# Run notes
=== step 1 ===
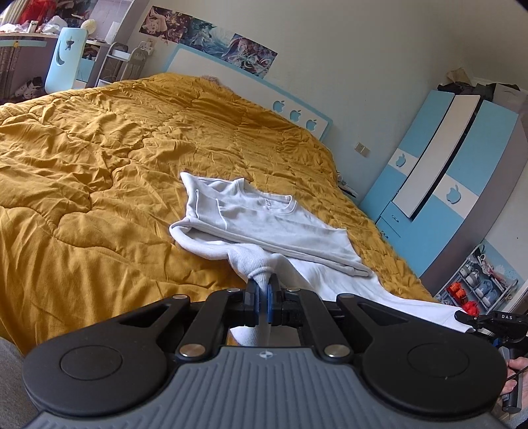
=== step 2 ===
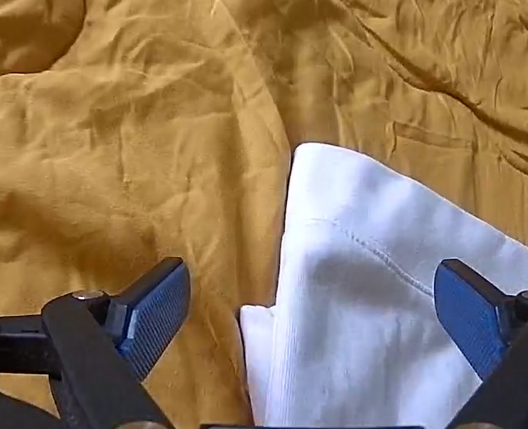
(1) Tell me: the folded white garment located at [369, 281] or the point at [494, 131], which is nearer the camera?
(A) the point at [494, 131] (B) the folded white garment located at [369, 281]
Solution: (B)
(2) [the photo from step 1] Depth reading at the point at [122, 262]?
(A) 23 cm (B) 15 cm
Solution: (A)
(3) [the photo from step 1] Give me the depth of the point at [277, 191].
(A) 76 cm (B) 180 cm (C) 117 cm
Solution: (A)
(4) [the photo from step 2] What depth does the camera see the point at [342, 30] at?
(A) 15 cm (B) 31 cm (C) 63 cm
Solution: (B)
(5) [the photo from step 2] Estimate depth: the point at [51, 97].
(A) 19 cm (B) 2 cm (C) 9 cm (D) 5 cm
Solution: (A)
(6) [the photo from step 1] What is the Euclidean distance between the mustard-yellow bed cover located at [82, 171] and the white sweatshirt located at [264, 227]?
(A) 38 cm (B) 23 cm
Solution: (A)
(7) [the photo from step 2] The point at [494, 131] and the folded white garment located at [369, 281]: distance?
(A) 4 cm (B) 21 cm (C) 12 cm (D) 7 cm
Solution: (B)
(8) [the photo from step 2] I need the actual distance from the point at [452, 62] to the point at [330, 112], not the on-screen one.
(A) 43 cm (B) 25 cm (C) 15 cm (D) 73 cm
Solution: (C)
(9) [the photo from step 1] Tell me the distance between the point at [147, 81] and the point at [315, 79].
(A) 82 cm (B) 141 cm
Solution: (B)
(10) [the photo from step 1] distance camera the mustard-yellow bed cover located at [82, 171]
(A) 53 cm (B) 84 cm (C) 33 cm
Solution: (C)
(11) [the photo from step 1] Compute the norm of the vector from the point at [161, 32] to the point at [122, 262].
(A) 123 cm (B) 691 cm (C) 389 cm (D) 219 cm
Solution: (D)
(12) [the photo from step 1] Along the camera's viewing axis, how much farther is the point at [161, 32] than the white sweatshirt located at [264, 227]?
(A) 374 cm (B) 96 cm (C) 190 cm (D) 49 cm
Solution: (B)
